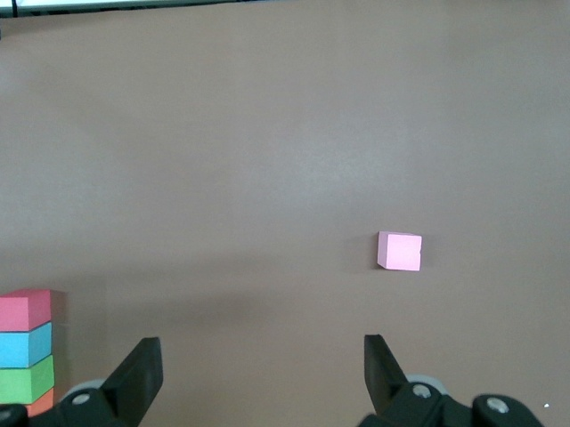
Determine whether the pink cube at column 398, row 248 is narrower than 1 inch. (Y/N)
N
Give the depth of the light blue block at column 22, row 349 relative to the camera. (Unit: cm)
58.3 centimetres
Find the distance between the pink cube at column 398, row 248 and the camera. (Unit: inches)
23.6 inches
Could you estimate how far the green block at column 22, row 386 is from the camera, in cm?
58.7 centimetres
